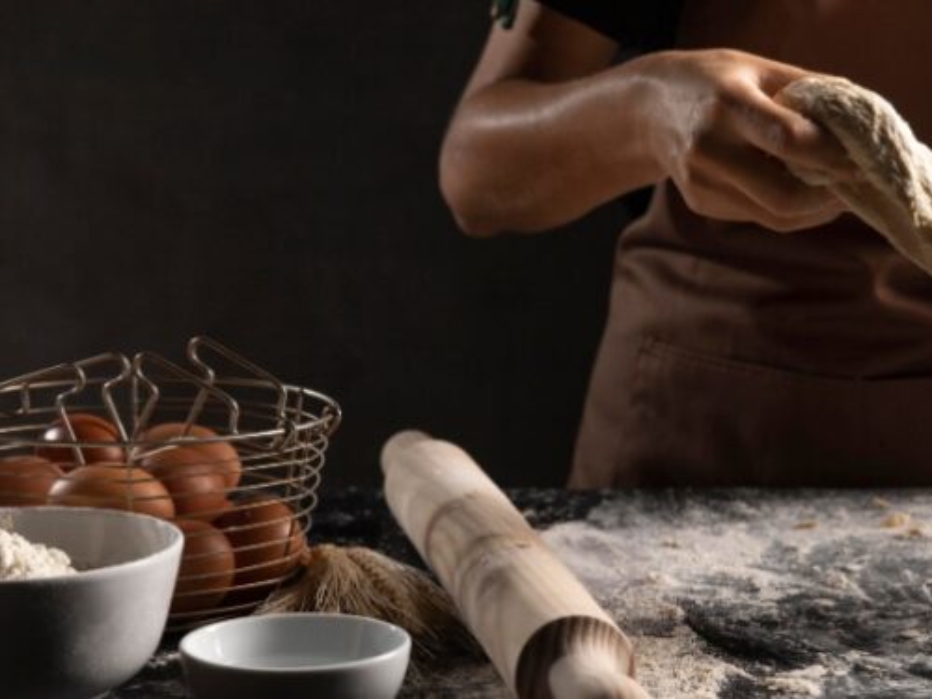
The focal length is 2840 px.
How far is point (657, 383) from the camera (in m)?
1.779
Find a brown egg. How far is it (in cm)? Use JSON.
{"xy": [112, 491], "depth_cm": 137.3}
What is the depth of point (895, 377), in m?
1.751
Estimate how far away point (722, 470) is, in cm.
176.2
